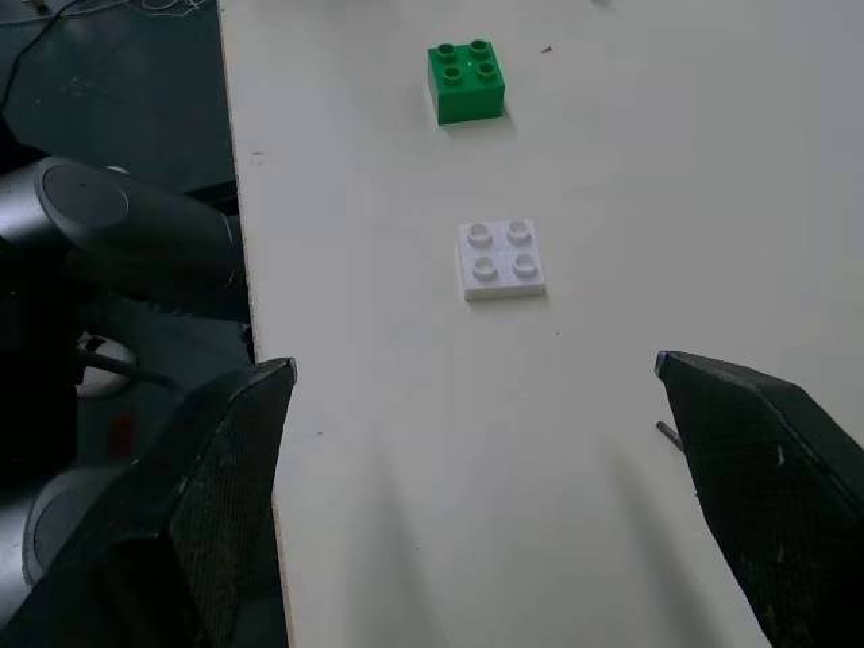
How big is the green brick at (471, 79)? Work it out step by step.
Real size ~ 3.4 cm
Edges: (430, 85), (502, 76)
Size in pixels = sqrt((502 - 430)**2 + (85 - 76)**2) = 73 px
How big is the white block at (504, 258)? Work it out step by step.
Real size ~ 3.1 cm
Edges: (462, 262), (539, 256)
Size in pixels = sqrt((539 - 462)**2 + (262 - 256)**2) = 77 px
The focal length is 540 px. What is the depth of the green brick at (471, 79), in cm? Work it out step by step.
Depth = focal length * real size / size in pixels = 540 * 3.4 / 73 = 25.2 cm
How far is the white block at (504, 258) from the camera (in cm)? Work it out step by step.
Depth = focal length * real size / size in pixels = 540 * 3.1 / 77 = 21.7 cm
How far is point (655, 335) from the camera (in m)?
0.20
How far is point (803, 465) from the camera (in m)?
0.06
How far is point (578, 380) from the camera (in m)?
0.20
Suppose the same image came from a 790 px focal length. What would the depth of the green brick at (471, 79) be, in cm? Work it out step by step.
Depth = focal length * real size / size in pixels = 790 * 3.4 / 73 = 36.8 cm
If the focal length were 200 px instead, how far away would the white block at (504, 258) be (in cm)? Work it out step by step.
Depth = focal length * real size / size in pixels = 200 * 3.1 / 77 = 8.1 cm
